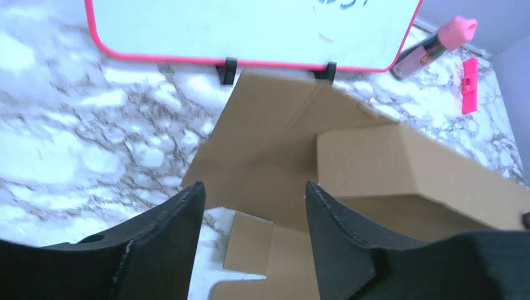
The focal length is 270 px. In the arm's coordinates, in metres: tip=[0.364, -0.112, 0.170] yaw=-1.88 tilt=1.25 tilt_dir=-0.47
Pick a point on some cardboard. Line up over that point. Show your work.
Cardboard: at (424, 190)
Where the gripper would land: (195, 216)
Offset right in the image: about 0.096 m
Offset up in the image: about 0.000 m
Image right, in the arm's axes = (cos(yaw), sin(yaw)) = (cos(-1.88), sin(-1.88)) = (-0.304, -0.953)
Image up, in the arm's axes = (-sin(yaw), cos(yaw)) = (0.953, -0.304)
Move = offset right * image right + offset up * image up = 0.096 * (-0.304, -0.953) + 0.000 * (0.953, -0.304) = (-0.029, -0.091) m
Goal = tip + move = (0.364, -0.112) + (-0.029, -0.091) = (0.335, -0.203) m
Distance to move = sqrt((-0.029)^2 + (-0.091)^2) = 0.096 m
Lined up before the move (within 0.02 m)? 0.096 >= 0.02, so no
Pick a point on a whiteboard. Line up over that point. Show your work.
Whiteboard: at (289, 34)
Where the gripper would land: (195, 216)
Offset right in the image: about 0.081 m
Offset up in the image: about 0.214 m
Image right, in the arm's axes = (cos(yaw), sin(yaw)) = (cos(-1.88), sin(-1.88)) = (-0.304, -0.953)
Image up, in the arm's axes = (-sin(yaw), cos(yaw)) = (0.953, -0.304)
Move = offset right * image right + offset up * image up = 0.081 * (-0.304, -0.953) + 0.214 * (0.953, -0.304) = (0.179, -0.142) m
Goal = tip + move = (0.364, -0.112) + (0.179, -0.142) = (0.543, -0.254) m
Distance to move = sqrt(0.179^2 + (-0.142)^2) = 0.228 m
Lined up before the move (within 0.02 m)? 0.228 >= 0.02, so no
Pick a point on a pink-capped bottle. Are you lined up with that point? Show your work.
Pink-capped bottle: at (453, 35)
Where the gripper would land: (195, 216)
Offset right in the image: about 0.332 m
Offset up in the image: about 0.268 m
Image right, in the arm's axes = (cos(yaw), sin(yaw)) = (cos(-1.88), sin(-1.88)) = (-0.304, -0.953)
Image up, in the arm's axes = (-sin(yaw), cos(yaw)) = (0.953, -0.304)
Move = offset right * image right + offset up * image up = 0.332 * (-0.304, -0.953) + 0.268 * (0.953, -0.304) = (0.154, -0.398) m
Goal = tip + move = (0.364, -0.112) + (0.154, -0.398) = (0.518, -0.510) m
Distance to move = sqrt(0.154^2 + (-0.398)^2) = 0.427 m
Lined up (within 0.02 m)? 0.427 >= 0.02, so no
